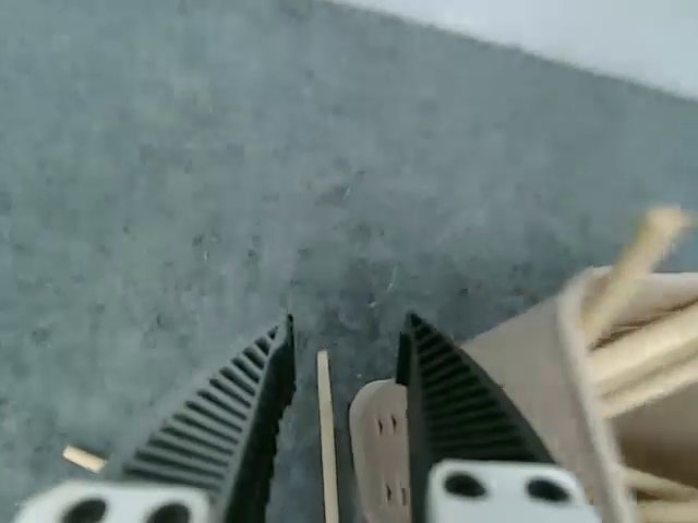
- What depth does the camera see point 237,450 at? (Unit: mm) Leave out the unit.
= 86
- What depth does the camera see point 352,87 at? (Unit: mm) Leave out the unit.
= 276
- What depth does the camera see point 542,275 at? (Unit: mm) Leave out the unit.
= 282
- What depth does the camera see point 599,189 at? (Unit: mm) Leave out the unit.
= 308
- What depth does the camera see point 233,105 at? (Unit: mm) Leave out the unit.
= 254
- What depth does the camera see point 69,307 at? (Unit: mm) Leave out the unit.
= 209
